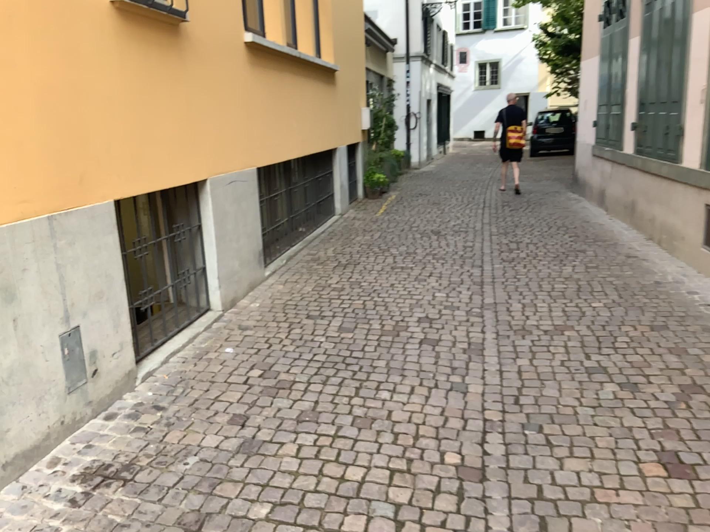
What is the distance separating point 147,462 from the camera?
8.49 ft

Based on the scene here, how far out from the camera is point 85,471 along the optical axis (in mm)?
2527

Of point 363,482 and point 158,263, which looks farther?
point 158,263

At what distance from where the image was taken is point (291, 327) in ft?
13.8

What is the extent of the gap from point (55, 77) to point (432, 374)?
245cm

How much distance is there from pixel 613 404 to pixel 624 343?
86cm

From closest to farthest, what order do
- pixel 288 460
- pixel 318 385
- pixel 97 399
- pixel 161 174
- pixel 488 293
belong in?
pixel 288 460 → pixel 97 399 → pixel 318 385 → pixel 161 174 → pixel 488 293

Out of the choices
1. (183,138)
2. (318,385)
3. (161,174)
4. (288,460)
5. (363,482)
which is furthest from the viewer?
(183,138)

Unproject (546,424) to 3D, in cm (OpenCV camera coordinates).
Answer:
(95, 76, 286)

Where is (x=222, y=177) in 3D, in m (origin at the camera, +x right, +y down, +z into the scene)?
(-0.96, -0.67, 4.48)

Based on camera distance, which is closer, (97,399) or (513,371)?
(97,399)

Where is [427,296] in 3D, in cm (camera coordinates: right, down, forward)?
(64, 25, 487)

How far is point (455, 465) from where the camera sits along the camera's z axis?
2564mm

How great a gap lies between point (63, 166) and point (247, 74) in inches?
98.4

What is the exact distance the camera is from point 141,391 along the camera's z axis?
10.6 ft

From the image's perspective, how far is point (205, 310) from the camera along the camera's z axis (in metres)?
4.45

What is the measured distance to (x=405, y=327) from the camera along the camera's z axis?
13.8ft

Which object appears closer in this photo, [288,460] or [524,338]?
[288,460]

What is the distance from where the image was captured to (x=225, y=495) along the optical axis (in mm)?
2361

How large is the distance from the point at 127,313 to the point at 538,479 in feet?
7.37

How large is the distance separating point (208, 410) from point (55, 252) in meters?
1.07

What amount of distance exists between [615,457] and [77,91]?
9.67 ft

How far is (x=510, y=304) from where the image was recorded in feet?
15.0
